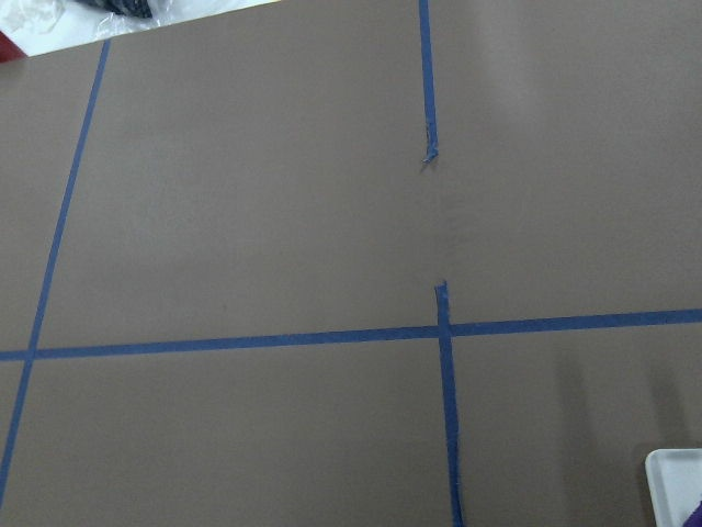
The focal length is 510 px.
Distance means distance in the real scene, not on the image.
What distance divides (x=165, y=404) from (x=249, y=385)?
0.080 meters

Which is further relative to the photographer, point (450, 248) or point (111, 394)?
point (111, 394)

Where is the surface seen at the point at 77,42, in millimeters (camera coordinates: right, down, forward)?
(-439, -359, 814)

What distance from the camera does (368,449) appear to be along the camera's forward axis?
0.389m

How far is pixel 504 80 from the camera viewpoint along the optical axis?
47.7 centimetres

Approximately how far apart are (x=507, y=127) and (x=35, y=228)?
0.502 meters

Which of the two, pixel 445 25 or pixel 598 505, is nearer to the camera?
pixel 598 505

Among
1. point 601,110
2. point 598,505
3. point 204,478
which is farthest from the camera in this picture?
point 601,110

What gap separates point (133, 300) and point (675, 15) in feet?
1.858

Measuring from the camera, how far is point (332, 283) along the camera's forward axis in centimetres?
44.6

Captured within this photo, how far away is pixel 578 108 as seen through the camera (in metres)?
0.448

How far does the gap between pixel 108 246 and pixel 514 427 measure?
421 millimetres

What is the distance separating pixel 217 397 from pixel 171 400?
44 millimetres

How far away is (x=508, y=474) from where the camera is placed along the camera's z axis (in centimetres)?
35.9

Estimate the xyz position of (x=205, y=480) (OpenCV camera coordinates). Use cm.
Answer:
(-11.8, 17.3, 41.2)

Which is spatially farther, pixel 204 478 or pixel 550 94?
pixel 550 94

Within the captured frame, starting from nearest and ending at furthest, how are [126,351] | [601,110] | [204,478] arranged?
[204,478] < [601,110] < [126,351]

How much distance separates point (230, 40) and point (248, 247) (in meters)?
0.270

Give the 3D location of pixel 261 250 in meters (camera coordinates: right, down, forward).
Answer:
(-0.084, -0.015, 0.476)

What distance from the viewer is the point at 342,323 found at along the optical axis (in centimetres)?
43.0

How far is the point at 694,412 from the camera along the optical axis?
344mm

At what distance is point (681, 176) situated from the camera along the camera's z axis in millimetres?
404

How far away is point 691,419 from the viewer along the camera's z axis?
343mm
